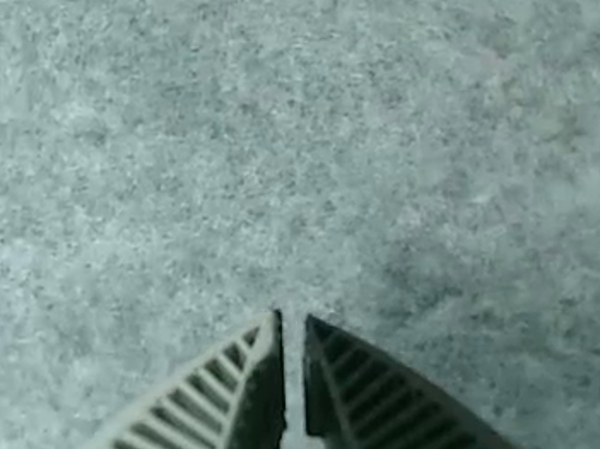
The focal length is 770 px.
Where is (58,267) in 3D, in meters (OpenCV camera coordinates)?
(-0.054, 0.010, 0.181)

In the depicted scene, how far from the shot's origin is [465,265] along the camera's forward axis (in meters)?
0.17

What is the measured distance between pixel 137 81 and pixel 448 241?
0.270 feet

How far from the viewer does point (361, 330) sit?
0.17 metres

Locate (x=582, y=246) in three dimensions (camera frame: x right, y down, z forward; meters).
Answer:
(0.061, 0.005, 0.162)

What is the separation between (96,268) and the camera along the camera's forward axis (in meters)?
0.18

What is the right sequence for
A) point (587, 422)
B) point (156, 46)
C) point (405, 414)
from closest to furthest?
point (405, 414) → point (587, 422) → point (156, 46)

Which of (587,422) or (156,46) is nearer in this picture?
(587,422)

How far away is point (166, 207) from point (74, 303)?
0.03 metres

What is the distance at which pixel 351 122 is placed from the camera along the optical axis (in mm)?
175

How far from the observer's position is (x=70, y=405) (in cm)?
17.5

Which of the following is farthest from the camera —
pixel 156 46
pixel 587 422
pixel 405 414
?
pixel 156 46

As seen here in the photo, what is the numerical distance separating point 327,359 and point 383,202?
61 millimetres

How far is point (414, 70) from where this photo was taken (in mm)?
175

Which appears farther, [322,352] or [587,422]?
[587,422]

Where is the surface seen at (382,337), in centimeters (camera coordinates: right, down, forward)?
(1.8, 2.4, 16.7)

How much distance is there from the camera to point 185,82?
0.601 feet

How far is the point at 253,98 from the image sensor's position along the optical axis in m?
0.18

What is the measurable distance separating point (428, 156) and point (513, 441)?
0.209 feet

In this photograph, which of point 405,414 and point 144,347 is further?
point 144,347

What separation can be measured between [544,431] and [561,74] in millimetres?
78

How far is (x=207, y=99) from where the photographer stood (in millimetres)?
182
